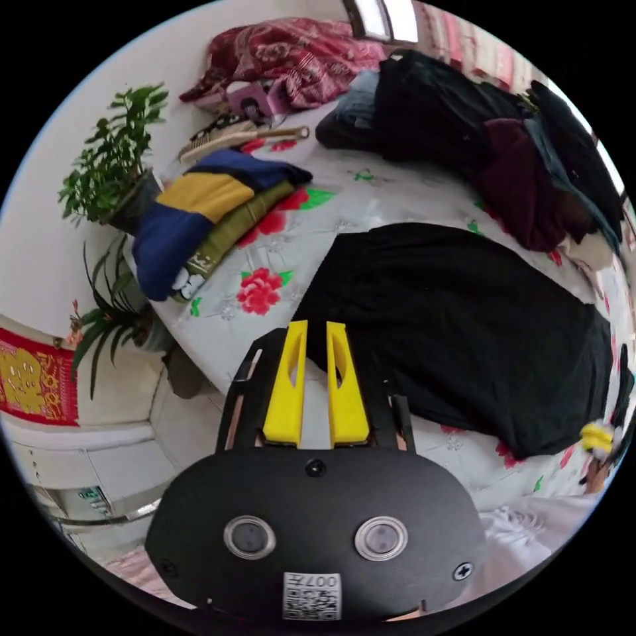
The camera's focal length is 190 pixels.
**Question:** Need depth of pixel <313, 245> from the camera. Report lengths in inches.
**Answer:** Around 13.6 in

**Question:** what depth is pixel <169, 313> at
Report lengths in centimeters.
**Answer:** Around 38.0 cm

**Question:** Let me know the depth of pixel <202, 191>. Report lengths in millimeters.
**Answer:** Around 268 mm

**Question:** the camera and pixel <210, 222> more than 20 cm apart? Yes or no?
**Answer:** Yes

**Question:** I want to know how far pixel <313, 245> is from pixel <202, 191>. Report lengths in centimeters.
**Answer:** Around 26.1 cm

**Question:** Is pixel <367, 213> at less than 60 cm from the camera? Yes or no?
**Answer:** Yes

